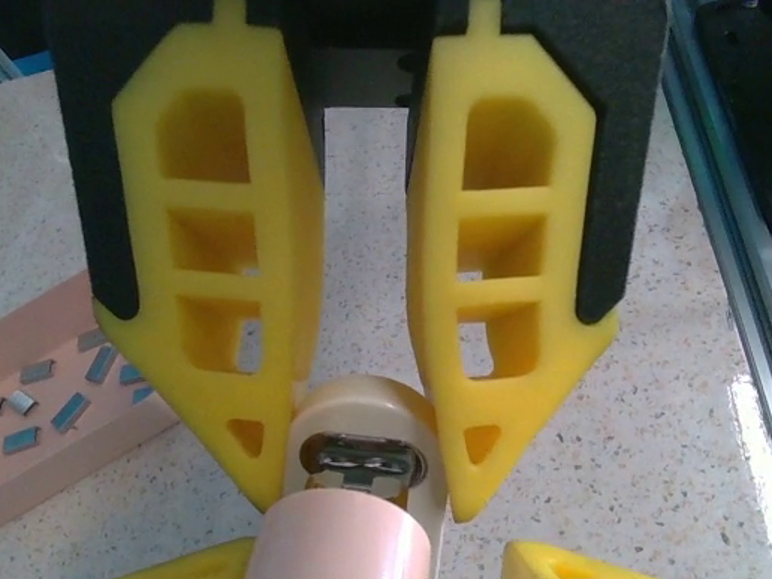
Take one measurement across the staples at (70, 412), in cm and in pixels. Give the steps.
Physical size ≈ 2.8 cm
Edge pixels: (56, 429), (85, 396)
Apparent size = √((85 - 56)² + (429 - 396)²) = 44 px
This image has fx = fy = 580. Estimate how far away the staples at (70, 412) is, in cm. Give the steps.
Depth = focal length · physical size / apparent size = 580 · 2.8 / 44 = 36.9 cm
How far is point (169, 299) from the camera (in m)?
0.072
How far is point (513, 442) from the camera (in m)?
0.079
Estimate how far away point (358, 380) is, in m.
0.084
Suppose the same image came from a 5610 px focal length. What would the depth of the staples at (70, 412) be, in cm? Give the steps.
Depth = focal length · physical size / apparent size = 5610 · 2.8 / 44 = 357.0 cm
